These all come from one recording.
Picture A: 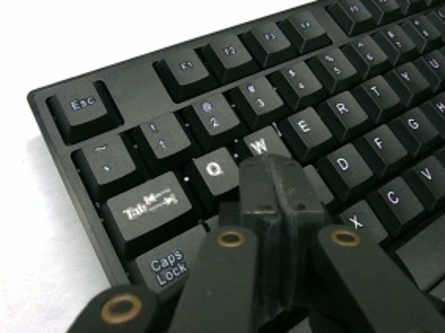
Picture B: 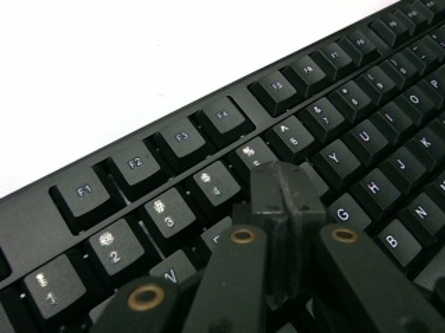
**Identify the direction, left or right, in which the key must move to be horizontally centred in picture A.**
right

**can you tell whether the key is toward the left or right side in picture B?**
left

